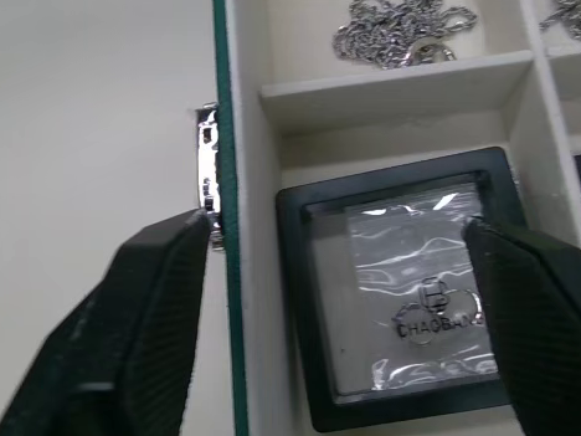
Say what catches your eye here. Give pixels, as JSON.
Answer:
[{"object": "silver clasp", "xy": [205, 173]}]

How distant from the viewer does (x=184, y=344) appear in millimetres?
82

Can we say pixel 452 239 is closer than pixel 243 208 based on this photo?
No

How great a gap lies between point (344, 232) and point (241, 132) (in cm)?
5.3

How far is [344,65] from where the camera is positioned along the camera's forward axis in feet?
0.532

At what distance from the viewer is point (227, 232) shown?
0.341 ft

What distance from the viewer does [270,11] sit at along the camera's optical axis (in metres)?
0.173

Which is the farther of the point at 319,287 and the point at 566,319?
the point at 319,287

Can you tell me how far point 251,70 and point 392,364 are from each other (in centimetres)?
8.9

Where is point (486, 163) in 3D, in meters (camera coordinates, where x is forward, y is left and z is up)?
(0.133, -0.054, 0.015)

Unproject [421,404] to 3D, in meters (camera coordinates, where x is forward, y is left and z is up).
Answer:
(0.128, -0.034, -0.048)

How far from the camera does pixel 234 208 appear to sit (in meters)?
0.103

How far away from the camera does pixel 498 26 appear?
0.143m

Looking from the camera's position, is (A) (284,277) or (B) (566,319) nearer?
(B) (566,319)

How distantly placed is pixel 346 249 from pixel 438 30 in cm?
7.9

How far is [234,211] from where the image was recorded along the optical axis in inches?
4.05

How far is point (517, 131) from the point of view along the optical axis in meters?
0.139

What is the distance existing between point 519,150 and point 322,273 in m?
0.068
